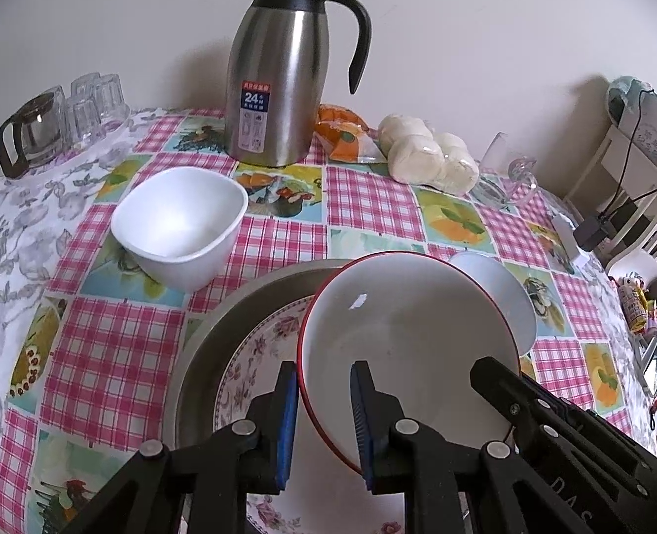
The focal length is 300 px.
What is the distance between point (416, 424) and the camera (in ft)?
0.247

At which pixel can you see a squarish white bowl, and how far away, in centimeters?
(179, 225), 27.8 centimeters

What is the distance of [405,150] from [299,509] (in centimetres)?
40.5

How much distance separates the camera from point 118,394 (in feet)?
0.573

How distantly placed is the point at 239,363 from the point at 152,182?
19.0cm

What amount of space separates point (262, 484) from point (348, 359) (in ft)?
0.348

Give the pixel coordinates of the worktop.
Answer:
(103,349)

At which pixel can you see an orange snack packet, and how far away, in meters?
[342,134], 0.398 meters

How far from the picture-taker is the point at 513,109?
0.500 meters

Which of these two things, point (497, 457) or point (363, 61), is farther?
point (363, 61)

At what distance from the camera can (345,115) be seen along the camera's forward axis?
1.491ft

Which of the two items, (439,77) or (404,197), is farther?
(439,77)

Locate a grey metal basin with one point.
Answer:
(226, 319)

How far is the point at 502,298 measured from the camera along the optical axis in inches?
11.04

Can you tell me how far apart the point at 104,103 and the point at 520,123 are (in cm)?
81.4

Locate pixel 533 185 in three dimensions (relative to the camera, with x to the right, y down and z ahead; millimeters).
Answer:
(318, -134, 380)

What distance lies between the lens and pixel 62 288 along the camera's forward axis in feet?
0.694

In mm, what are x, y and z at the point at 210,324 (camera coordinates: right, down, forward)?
(-71, 34, 170)

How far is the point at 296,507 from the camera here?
131mm

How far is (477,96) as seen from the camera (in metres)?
0.488

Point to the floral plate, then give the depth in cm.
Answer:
(266,349), 18.3 cm

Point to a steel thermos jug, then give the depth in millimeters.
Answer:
(278, 77), 294 millimeters

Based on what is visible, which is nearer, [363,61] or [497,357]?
[497,357]
